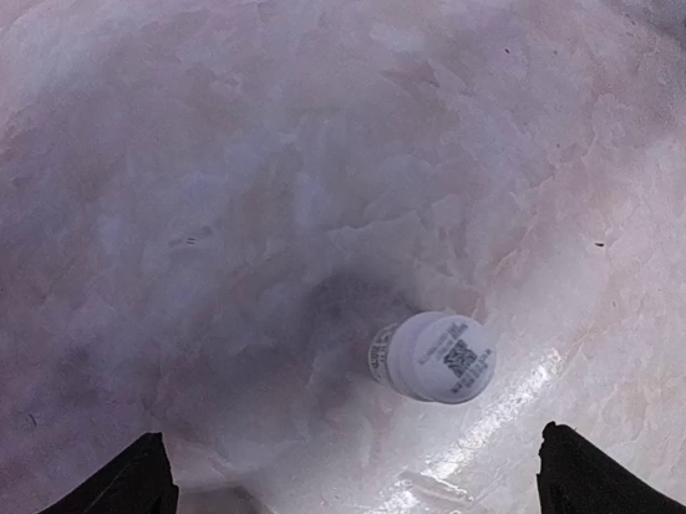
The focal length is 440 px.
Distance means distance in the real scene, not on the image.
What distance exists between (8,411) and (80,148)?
0.401ft

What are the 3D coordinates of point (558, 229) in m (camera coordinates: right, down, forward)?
(0.094, -0.012, 0.177)

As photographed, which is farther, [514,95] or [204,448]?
[514,95]

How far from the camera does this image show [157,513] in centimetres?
8.6

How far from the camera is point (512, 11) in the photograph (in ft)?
0.628

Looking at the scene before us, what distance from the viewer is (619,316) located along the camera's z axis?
0.573 feet

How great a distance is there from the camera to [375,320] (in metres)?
0.166

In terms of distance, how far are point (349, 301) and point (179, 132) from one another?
0.322 ft

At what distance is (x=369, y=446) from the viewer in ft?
0.524

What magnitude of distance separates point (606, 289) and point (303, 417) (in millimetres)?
144

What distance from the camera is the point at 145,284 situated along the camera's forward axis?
161 mm

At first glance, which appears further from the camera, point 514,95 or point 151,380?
point 514,95

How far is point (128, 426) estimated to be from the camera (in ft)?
0.501

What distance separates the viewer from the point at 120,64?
0.564ft

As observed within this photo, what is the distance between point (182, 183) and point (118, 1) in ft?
0.363

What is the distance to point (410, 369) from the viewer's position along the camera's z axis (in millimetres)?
117

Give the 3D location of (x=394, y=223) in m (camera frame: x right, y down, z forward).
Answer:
(0.020, -0.013, 0.172)

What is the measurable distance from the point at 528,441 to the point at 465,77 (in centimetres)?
16.2

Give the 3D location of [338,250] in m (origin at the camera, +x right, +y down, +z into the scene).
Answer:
(-0.002, -0.002, 0.169)

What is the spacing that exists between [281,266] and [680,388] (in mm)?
207

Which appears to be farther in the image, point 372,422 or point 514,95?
point 514,95
